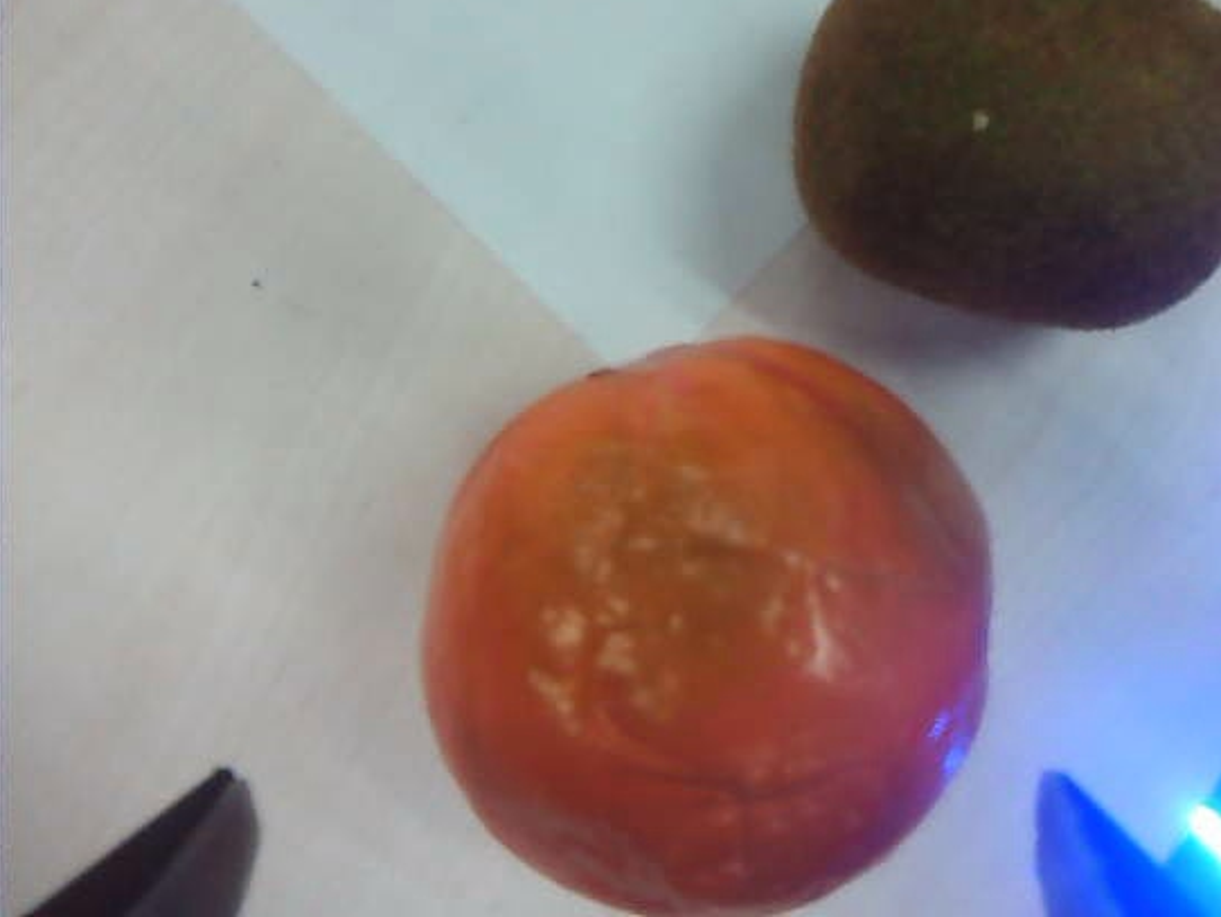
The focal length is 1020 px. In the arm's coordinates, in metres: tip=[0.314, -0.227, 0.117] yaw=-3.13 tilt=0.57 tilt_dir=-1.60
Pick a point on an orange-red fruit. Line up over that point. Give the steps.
Orange-red fruit: at (710, 600)
Going straight down, the gripper lands at: (649, 730)
Gap right in the image: about 0.006 m
Gap up in the image: about 0.014 m
Image right, in the arm's axes = (cos(yaw), sin(yaw)) = (cos(-3.13), sin(-3.13)) = (-1.000, -0.012)
Image up, in the arm's axes = (-sin(yaw), cos(yaw)) = (0.012, -1.000)
Move = gap right * image right + gap up * image up = 0.006 * (-1.000, -0.012) + 0.014 * (0.012, -1.000) = (-0.006, -0.014) m
Target = tip + move = (0.314, -0.227) + (-0.006, -0.014) = (0.308, -0.241) m
Distance to move = sqrt((-0.006)^2 + (-0.014)^2) = 0.015 m
Lined up already (within 0.02 m)? 0.015 < 0.02, so yes
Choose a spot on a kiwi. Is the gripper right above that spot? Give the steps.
Kiwi: at (1030, 122)
Going straight down, the gripper lands at: (649, 730)
Gap right in the image: about 0.048 m
Gap up in the image: about 0.076 m
Image right, in the arm's axes = (cos(yaw), sin(yaw)) = (cos(-3.13), sin(-3.13)) = (-1.000, -0.012)
Image up, in the arm's axes = (-sin(yaw), cos(yaw)) = (0.012, -1.000)
Move = gap right * image right + gap up * image up = 0.048 * (-1.000, -0.012) + 0.076 * (0.012, -1.000) = (-0.047, -0.077) m
Target = tip + move = (0.314, -0.227) + (-0.047, -0.077) = (0.267, -0.304) m
Distance to move = sqrt((-0.047)^2 + (-0.077)^2) = 0.090 m
Lined up (within 0.02 m)? 0.090 >= 0.02, so no
